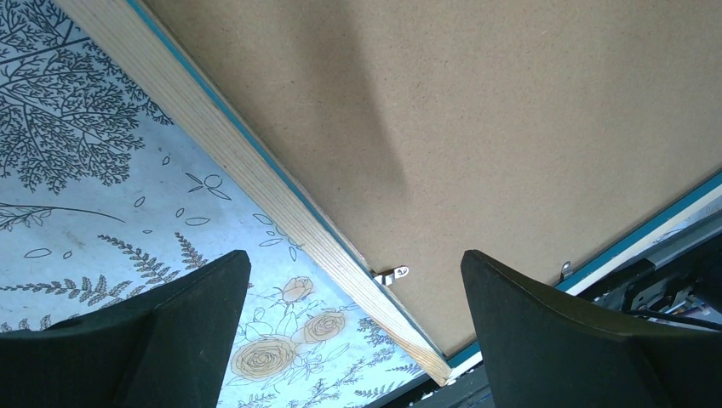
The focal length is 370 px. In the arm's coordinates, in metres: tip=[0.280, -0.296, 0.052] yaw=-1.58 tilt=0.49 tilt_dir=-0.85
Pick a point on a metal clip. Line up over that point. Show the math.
Metal clip: pixel (384, 276)
Where the gripper would land: (330, 208)
Offset right in the image ≈ 0.030 m
Offset up in the image ≈ -0.052 m
Image right, in the arm's axes = (cos(yaw), sin(yaw)) = (cos(-1.58), sin(-1.58)) = (-0.009, -1.000)
Image up, in the arm's axes = (-sin(yaw), cos(yaw)) = (1.000, -0.009)
Move = offset right × image right + offset up × image up = 0.030 × (-0.009, -1.000) + (-0.052) × (1.000, -0.009) = (-0.052, -0.030) m
New position = tip + move = (0.280, -0.296) + (-0.052, -0.030) = (0.228, -0.326) m
Length of the move = √((-0.052)² + (-0.030)²) = 0.060 m
Already lined up (within 0.02 m)? 0.060 ≥ 0.02, so no
